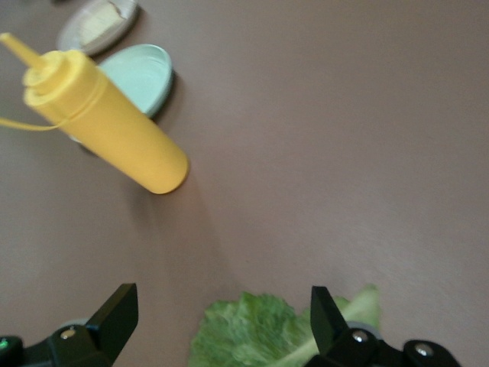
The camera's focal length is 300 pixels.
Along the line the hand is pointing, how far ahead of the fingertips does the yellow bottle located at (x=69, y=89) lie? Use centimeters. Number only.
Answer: 7.6
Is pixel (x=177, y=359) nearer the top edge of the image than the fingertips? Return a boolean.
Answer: False
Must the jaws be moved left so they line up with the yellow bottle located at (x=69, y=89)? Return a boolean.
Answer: True
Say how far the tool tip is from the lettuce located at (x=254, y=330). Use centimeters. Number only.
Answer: 9.2
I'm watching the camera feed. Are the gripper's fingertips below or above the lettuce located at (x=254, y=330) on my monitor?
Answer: Above
